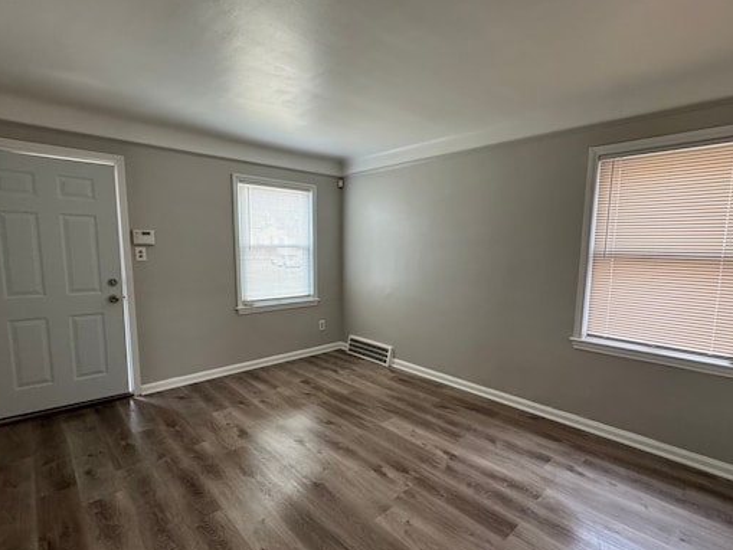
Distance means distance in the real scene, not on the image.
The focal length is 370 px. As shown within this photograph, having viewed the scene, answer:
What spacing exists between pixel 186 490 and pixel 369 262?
9.89 ft

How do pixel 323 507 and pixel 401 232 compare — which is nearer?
pixel 323 507

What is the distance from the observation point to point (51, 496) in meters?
2.03

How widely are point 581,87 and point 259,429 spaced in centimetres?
331

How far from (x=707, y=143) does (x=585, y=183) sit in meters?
0.69

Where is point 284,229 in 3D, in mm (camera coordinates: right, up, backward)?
(-960, 513, -4371)

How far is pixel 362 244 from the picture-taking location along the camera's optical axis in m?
4.61

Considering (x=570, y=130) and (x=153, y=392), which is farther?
(x=153, y=392)

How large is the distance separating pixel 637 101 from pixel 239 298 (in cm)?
379

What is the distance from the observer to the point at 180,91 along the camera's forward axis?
2.59 meters

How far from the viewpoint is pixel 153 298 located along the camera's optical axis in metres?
3.47

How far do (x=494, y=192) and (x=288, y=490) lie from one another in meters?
2.80

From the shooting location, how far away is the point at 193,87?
252cm

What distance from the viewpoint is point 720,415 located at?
2203mm

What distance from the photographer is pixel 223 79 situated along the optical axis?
2.40m

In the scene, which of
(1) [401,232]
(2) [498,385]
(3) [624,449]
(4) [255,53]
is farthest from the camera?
(1) [401,232]

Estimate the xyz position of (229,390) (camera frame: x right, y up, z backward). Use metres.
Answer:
(-1.31, -1.13, -3.51)

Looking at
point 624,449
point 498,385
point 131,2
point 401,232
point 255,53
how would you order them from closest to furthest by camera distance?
point 131,2 → point 255,53 → point 624,449 → point 498,385 → point 401,232

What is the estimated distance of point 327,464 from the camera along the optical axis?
2.33 m

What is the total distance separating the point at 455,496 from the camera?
2.03m

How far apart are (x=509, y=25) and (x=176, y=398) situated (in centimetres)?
368

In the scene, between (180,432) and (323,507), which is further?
(180,432)

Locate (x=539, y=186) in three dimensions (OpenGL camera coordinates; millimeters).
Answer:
(1407, 707, -2986)
